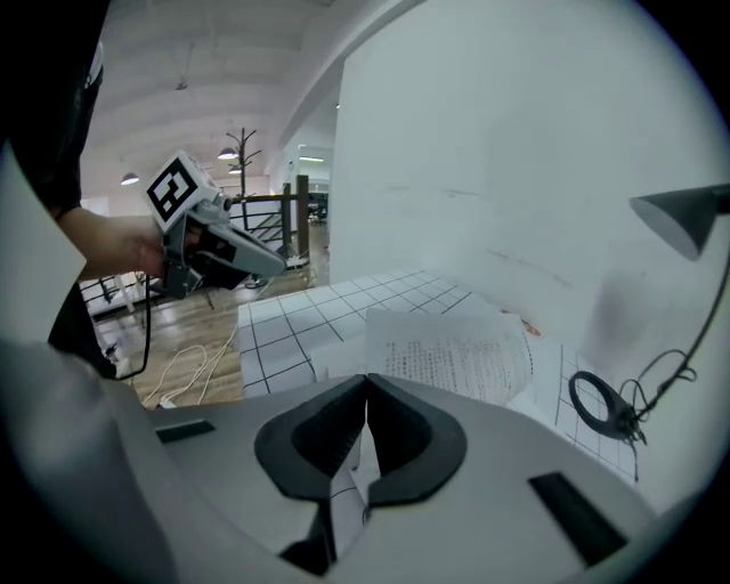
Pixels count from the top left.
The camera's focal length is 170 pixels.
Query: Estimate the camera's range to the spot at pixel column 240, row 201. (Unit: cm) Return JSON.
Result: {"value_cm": 153.6}
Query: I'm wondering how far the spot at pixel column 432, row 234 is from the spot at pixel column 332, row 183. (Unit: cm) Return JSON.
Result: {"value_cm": 98.6}
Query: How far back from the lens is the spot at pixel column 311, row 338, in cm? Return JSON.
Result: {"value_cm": 29.6}
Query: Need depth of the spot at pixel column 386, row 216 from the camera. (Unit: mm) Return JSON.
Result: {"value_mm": 785}
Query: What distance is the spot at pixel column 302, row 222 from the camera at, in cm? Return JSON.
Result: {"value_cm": 225.8}
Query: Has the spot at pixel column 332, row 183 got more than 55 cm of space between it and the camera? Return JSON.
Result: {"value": true}
